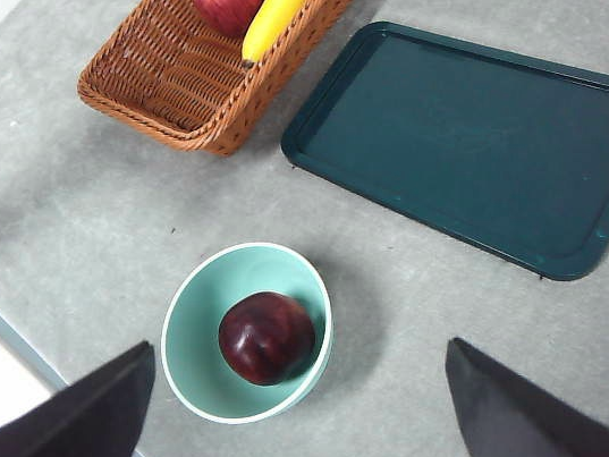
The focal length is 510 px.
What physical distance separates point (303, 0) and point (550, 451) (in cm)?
45.4

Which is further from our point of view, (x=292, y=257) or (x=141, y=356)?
(x=292, y=257)

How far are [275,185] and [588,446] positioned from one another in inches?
15.05

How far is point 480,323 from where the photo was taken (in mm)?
341

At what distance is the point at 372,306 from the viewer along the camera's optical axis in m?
0.369

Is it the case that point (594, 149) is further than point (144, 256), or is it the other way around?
point (144, 256)

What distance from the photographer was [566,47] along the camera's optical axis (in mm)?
414

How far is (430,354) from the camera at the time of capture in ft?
1.122

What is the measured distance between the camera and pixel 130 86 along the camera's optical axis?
1.726 feet

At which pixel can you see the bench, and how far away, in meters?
(66, 223), 0.504 meters

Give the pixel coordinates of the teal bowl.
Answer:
(192, 349)

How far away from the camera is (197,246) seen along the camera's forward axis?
442mm

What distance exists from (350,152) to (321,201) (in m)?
0.049

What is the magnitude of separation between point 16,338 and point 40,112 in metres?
0.273

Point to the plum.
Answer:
(265, 338)

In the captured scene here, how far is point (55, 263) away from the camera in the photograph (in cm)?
48.4

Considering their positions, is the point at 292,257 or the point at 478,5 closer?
the point at 292,257

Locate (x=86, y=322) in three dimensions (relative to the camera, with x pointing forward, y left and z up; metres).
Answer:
(0.441, 0.188, -0.081)

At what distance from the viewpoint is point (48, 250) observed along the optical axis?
0.495 m

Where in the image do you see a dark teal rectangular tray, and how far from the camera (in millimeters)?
(473,145), 397 millimeters

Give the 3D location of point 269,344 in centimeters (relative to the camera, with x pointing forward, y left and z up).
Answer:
(31.4, 2.2, -7.1)
